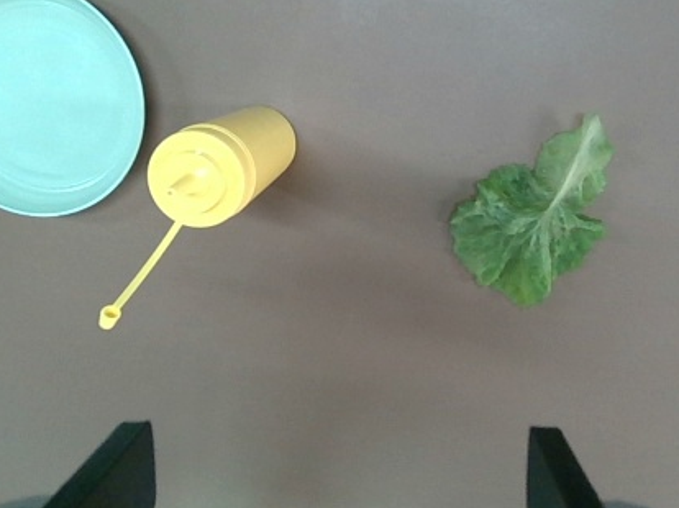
Looking down the gripper's axis, the fingertips are behind the lettuce leaf by 0.376 meters.
The side-to-side move that centers the gripper on the lettuce leaf is 0.127 meters to the right.
